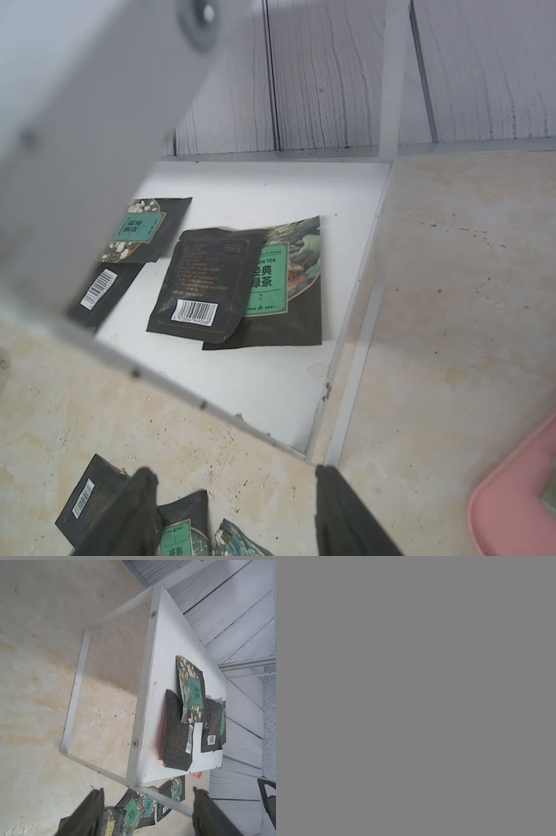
The Euclidean distance from the sachets at column 208, row 283 to the pink tray at column 511, row 481 measures 11 inches.
The segment joining the spot at column 463, row 407 and the spot at column 281, row 232 has a length of 9 inches.
The spot at column 345, row 462 appears at a camera distance of 12 inches.
The spot at column 537, row 344 sits deeper in the scene than the sachets at column 208, row 283, by 3 inches.
